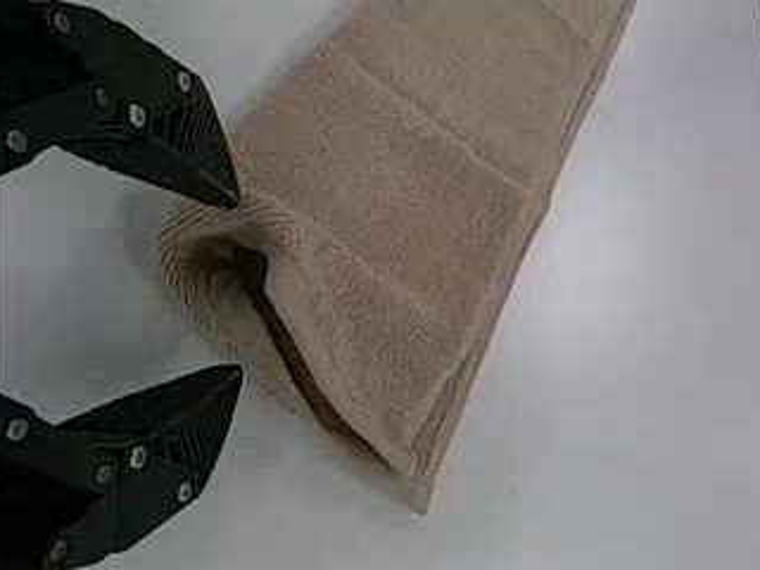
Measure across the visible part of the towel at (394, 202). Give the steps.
Physical size: about 17.1 cm
Edge pixels: (232, 136), (524, 255)
Apparent size = sqrt((524 - 232)^2 + (255 - 136)^2) = 315 px
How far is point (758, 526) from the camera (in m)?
0.320
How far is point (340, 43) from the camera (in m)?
0.301
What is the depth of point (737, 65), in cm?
57.8
